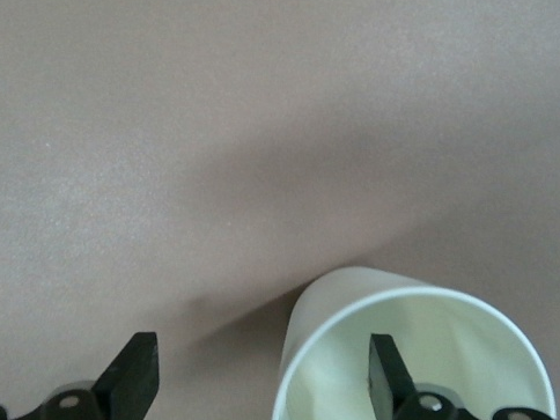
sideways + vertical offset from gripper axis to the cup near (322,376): Right by 24 mm / down by 21 mm
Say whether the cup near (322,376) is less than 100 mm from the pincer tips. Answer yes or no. Yes
